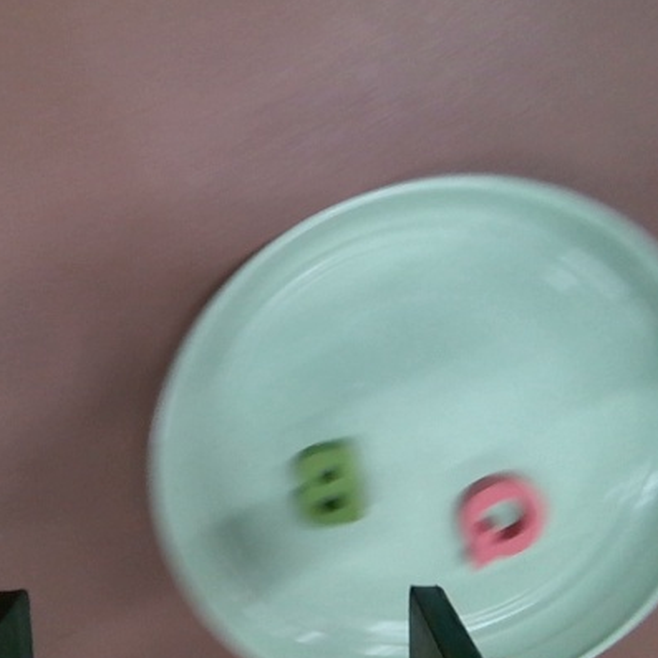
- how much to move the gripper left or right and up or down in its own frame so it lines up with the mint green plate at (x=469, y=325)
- Right: 0.087m, up: 0.066m
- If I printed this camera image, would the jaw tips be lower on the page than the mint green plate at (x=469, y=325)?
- Yes
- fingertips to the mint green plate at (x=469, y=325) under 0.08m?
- No
